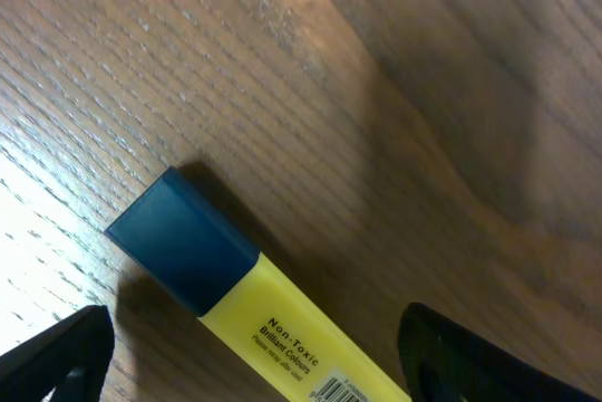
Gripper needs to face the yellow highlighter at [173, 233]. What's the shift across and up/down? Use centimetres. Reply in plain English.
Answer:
Shift it 2.0 centimeters left and 2.6 centimeters up.
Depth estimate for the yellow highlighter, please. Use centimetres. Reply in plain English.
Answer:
Its depth is about 8.9 centimeters.
